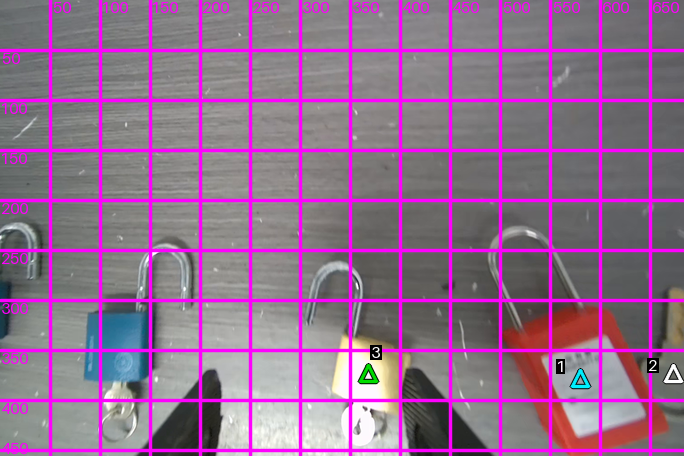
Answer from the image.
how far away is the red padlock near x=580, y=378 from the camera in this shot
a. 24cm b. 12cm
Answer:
b
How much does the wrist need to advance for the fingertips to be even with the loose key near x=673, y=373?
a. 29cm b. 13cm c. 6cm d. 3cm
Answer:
d
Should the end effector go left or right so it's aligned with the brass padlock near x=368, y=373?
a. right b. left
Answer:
a
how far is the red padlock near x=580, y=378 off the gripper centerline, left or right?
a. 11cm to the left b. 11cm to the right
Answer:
b
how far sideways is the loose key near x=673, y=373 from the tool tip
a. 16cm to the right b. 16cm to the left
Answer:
a
